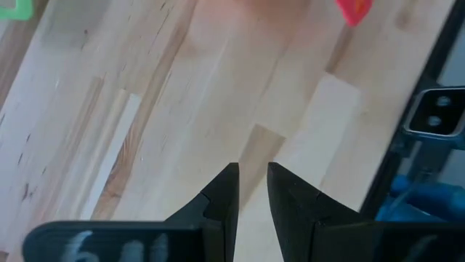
I need to move sideways to line up with the green measuring cup at (x=19, y=13), and the move is 0.153 m left.
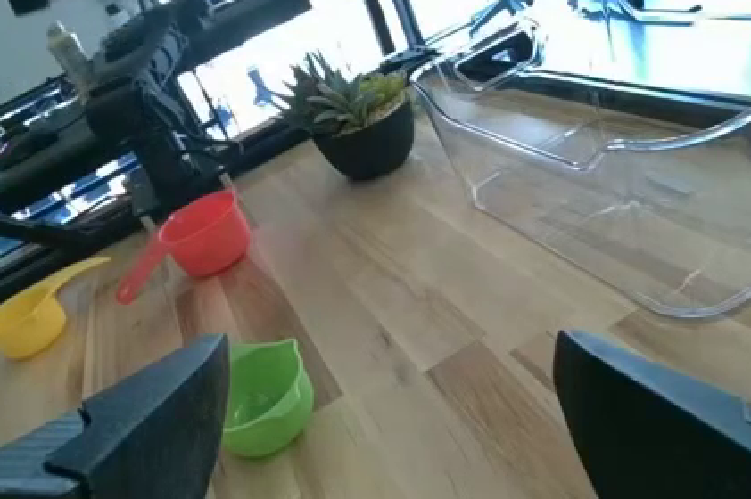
I need to move sideways to line up with the small plant at (x=334, y=104), and the move is 0.018 m left.
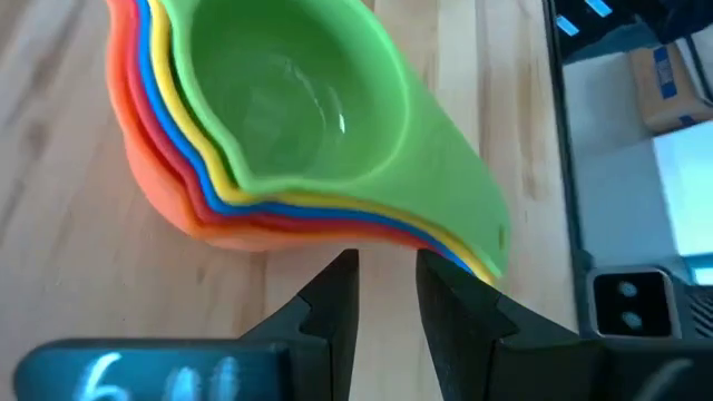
I need to move sideways to line up with the green measuring cup at (x=323, y=117), and the move is 0.024 m left.
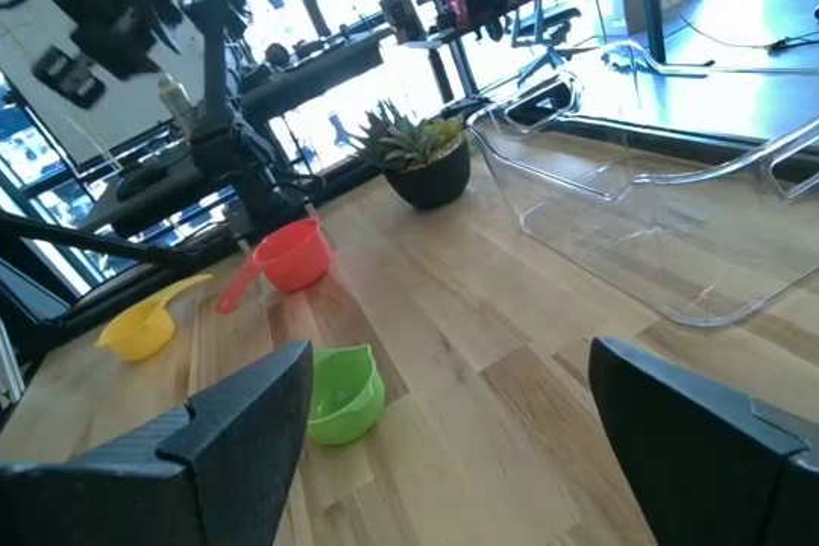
I need to move sideways to line up with the bowl at (x=348, y=384), and the move is 0.054 m left.
